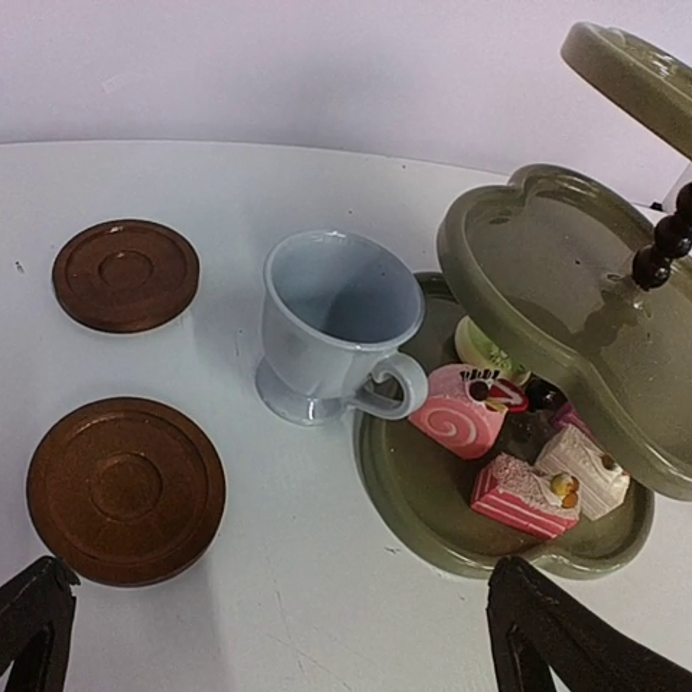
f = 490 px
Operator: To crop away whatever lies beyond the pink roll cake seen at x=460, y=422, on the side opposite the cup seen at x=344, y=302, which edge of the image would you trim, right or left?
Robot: right
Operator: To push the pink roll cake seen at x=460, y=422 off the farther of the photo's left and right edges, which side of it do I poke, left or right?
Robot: right
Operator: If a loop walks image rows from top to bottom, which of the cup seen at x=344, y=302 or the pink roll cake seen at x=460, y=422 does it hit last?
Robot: the pink roll cake
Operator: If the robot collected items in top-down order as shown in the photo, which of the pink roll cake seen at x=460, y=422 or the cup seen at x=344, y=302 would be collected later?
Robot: the pink roll cake
